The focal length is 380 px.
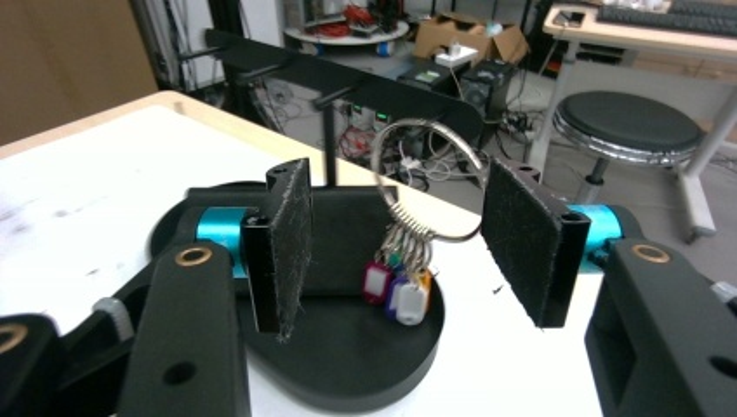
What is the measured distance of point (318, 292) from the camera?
0.329 metres

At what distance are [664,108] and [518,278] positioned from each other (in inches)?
43.75

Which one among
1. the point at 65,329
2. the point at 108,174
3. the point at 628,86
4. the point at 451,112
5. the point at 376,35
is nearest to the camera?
the point at 451,112

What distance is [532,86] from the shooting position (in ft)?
7.660

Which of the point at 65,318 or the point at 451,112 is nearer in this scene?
the point at 451,112

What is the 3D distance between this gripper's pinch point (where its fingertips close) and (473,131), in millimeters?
135

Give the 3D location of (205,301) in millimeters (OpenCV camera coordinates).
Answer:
(-26, 15, 61)

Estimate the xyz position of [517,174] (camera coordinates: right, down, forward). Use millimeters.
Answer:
(39, -9, 99)

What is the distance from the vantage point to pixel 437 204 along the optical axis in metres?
0.467

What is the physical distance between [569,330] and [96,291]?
0.420m

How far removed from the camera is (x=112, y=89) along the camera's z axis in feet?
5.628

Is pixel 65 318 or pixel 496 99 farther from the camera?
pixel 496 99

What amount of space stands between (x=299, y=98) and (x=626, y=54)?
5.634 ft

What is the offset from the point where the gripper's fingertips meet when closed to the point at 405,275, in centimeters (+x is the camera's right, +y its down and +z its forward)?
(2.0, 4.2, 17.6)

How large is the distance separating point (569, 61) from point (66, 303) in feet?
5.422

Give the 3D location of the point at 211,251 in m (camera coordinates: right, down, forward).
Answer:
(-0.031, 0.008, 0.075)

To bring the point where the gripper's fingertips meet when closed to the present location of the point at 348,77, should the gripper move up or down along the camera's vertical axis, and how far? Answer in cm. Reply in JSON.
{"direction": "up", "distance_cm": 9.8}

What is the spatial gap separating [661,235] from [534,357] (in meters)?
1.375

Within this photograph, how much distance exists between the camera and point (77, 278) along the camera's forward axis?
35.2 centimetres

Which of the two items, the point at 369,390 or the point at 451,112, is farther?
the point at 369,390

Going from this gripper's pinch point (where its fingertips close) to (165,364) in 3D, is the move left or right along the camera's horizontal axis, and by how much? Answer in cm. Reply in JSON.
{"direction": "left", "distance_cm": 3.6}

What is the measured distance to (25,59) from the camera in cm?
144.1

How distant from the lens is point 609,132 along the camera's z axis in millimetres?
833

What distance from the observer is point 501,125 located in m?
1.890

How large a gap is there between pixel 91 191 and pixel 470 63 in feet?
5.393

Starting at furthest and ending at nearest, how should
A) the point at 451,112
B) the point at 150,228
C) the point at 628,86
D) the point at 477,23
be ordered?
the point at 477,23, the point at 628,86, the point at 150,228, the point at 451,112

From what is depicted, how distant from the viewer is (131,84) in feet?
5.828
